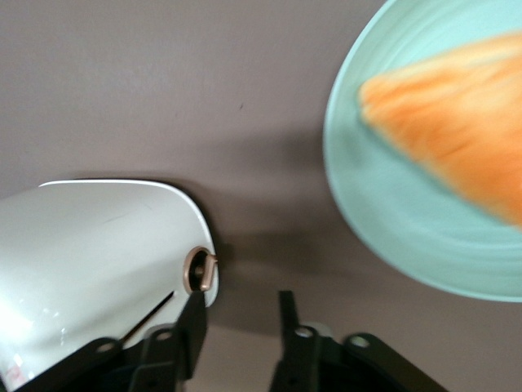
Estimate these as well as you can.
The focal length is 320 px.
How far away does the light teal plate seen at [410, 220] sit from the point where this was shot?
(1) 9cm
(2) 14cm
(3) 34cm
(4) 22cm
(4) 22cm
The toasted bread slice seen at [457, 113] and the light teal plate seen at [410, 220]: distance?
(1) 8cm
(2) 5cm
(1) 8cm
